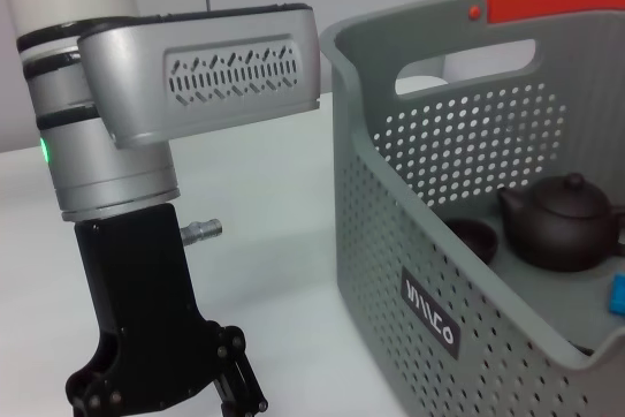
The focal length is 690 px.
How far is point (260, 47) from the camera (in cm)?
29.1
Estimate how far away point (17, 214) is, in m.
0.633
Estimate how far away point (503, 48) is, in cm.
74.9
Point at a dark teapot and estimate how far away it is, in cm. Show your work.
Location: (562, 219)
Endpoints: (549, 176), (572, 271)
Apparent size = √((572 − 549)² + (271 − 176)²) = 98 px
Real size ≈ 7.3 cm
Depth = focal length × real size ÷ apparent size = 690 × 7.3 ÷ 98 = 51.4 cm
